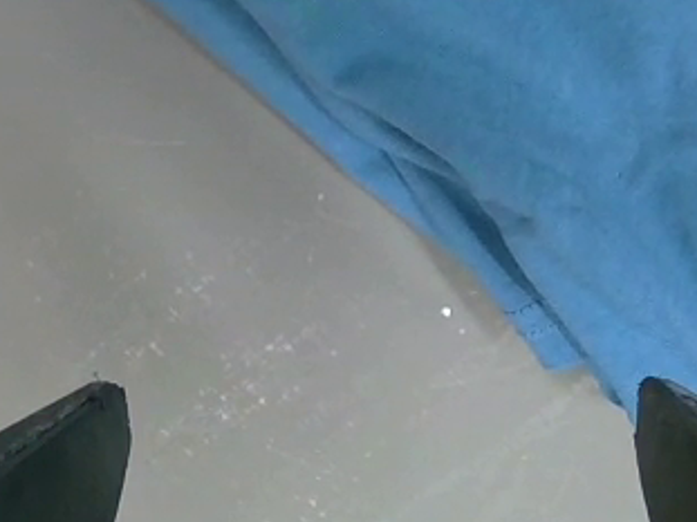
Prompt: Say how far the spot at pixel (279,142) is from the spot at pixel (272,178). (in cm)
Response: It comes to 0.9 centimetres.

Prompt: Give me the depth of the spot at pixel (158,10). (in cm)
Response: It's 20.9 centimetres away.

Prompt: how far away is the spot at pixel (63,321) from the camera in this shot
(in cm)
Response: Somewhere near 23.4 centimetres.

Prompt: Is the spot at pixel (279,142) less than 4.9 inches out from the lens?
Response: nope

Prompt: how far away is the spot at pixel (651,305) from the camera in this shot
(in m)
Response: Roughly 0.195 metres from the viewpoint.

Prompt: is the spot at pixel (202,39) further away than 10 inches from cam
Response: nope

